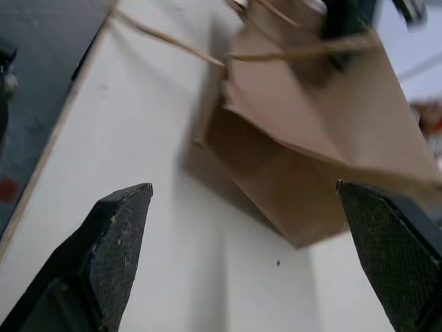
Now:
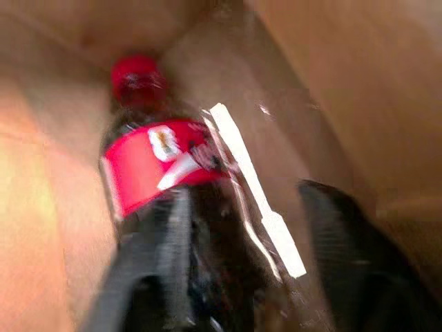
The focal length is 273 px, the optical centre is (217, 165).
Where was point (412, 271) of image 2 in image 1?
on the gripper
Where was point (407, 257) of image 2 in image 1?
on the gripper
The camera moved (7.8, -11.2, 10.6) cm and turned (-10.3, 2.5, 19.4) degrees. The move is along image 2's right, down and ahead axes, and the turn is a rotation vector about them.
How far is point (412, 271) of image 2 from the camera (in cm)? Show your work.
In image 1: it moves with the camera, so can't triangulate
Depth by eye ≈ 6.2 cm
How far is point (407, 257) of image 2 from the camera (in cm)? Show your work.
In image 1: it moves with the camera, so can't triangulate
Depth by eye ≈ 6.5 cm
